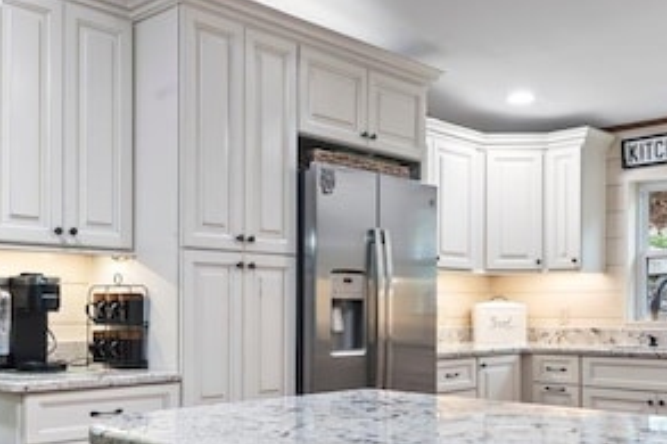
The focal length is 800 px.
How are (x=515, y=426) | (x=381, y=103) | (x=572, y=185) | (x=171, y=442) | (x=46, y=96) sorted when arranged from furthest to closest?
1. (x=572, y=185)
2. (x=381, y=103)
3. (x=46, y=96)
4. (x=515, y=426)
5. (x=171, y=442)

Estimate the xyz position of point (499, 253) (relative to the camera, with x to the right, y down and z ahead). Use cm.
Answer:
(111, 23, 538)

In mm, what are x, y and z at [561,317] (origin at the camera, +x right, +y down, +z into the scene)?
(1620, 692, 5673)

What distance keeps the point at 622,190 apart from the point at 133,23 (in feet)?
12.0

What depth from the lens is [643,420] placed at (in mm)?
1554

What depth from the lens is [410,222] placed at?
3854mm

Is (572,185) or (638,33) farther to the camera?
(572,185)

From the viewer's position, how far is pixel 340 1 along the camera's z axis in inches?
144

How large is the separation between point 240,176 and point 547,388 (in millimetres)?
2796

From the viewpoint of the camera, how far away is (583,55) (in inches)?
169

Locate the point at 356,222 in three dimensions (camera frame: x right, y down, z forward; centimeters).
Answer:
(10, 1, 357)

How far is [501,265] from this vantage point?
5.37 metres

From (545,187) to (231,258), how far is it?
291 centimetres

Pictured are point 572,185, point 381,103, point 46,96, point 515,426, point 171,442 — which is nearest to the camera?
point 171,442

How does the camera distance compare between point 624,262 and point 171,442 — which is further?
point 624,262

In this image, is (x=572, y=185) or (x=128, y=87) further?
(x=572, y=185)

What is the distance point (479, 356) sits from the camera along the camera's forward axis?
4768 millimetres

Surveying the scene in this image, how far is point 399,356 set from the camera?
371cm

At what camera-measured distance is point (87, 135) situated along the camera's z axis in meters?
3.09

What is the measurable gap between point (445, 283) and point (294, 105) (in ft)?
7.79

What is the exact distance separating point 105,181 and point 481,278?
3387mm

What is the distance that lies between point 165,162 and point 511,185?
2.98 meters

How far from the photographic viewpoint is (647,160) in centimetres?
547
